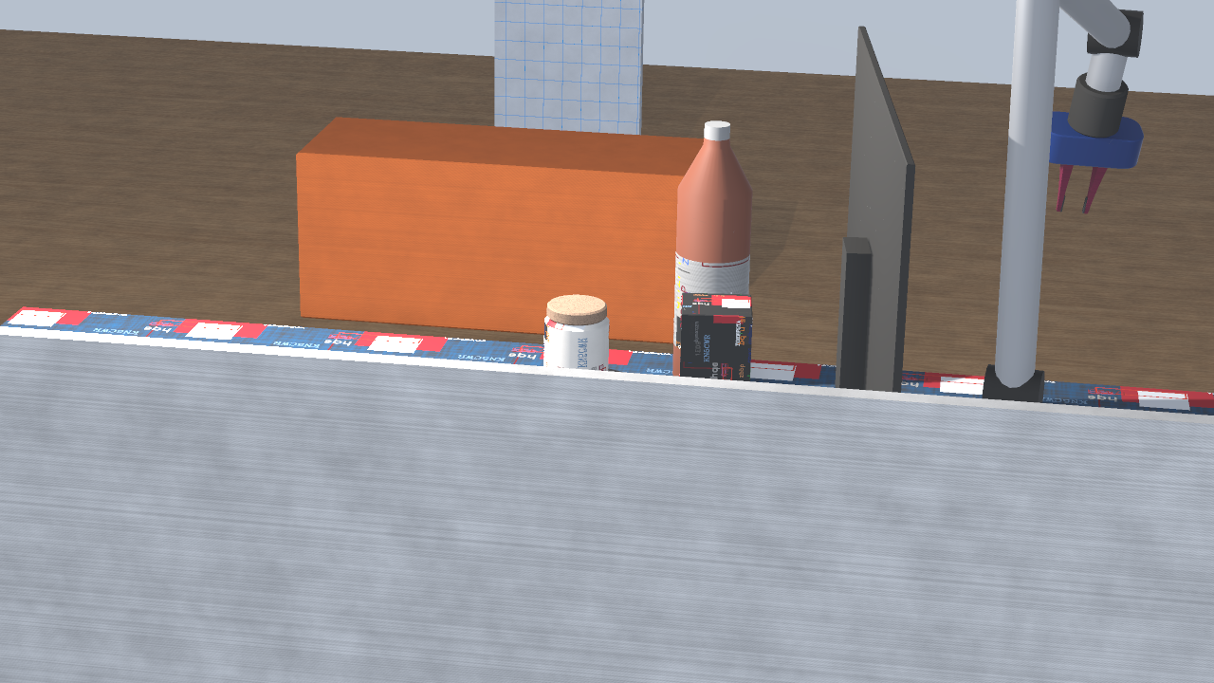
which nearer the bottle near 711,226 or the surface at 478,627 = surface at 478,627
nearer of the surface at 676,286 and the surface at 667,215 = surface at 676,286
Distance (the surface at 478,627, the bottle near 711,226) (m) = 0.8
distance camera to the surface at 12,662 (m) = 2.3
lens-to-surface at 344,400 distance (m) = 2.1
